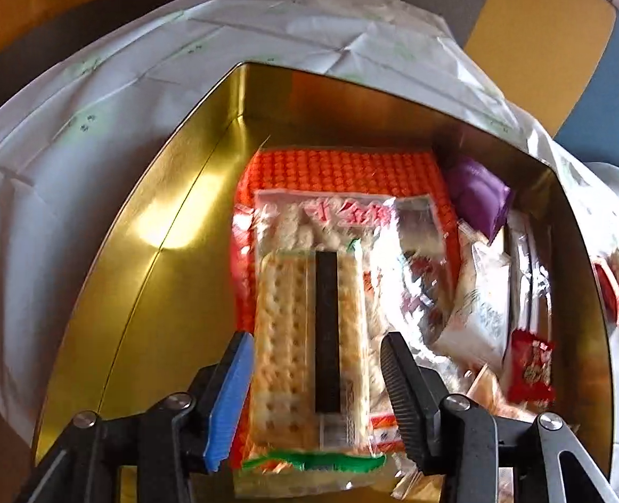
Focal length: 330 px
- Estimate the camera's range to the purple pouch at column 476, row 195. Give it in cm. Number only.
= 20.4
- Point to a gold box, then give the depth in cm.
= column 116, row 264, 13.2 cm
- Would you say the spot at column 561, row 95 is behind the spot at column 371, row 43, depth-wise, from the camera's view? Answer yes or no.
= yes
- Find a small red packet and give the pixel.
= column 532, row 371
